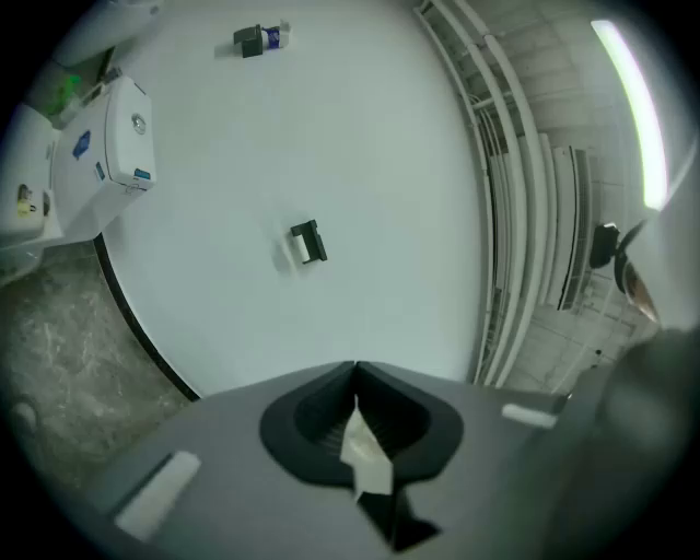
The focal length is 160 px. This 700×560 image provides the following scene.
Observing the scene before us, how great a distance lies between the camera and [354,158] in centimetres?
23.0

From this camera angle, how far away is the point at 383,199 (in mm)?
260

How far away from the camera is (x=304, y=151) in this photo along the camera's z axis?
0.204 m

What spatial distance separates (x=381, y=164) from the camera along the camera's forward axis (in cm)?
24.7

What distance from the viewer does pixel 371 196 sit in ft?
0.824

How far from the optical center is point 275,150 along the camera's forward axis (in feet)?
0.627

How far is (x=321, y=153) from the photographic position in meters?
0.212
